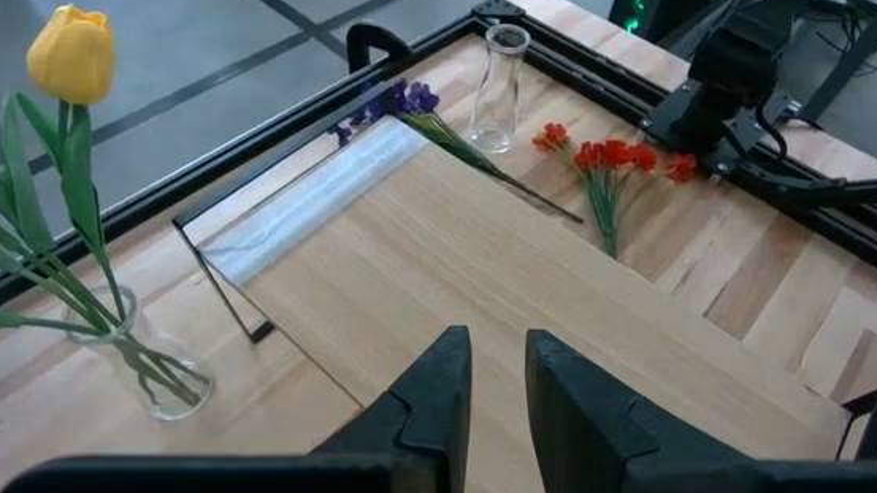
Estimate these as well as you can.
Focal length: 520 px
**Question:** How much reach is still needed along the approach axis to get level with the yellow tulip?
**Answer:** Approx. 6 inches.

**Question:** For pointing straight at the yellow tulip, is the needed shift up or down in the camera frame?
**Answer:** Up.

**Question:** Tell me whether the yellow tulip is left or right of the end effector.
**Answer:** Left.

